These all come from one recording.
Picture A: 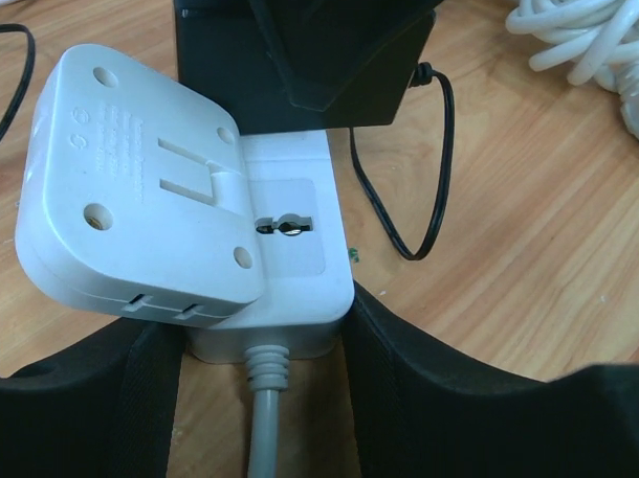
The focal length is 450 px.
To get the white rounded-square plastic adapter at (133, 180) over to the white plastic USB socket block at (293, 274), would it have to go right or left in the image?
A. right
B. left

A. right

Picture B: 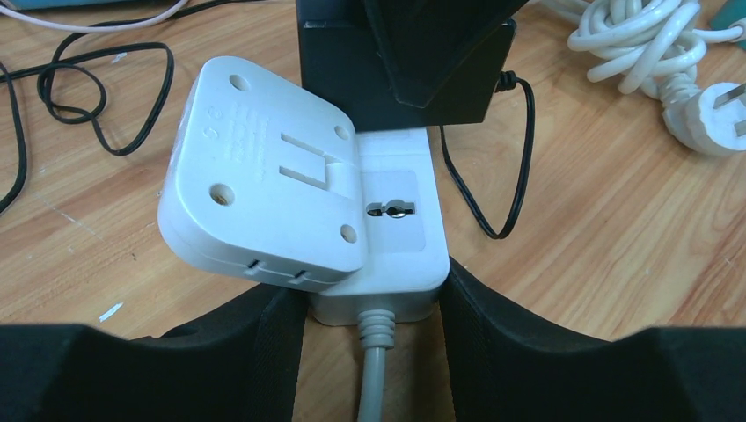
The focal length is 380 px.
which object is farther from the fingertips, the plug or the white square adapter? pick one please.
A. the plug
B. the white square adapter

A. the plug

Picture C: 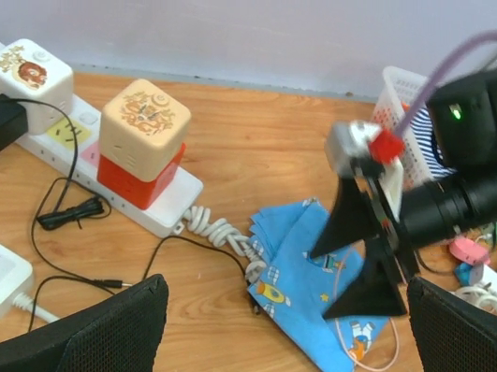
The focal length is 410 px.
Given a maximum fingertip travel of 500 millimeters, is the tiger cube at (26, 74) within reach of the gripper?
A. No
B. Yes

B. Yes

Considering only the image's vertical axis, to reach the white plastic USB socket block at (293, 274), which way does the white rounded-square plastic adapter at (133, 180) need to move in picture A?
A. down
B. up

A. down

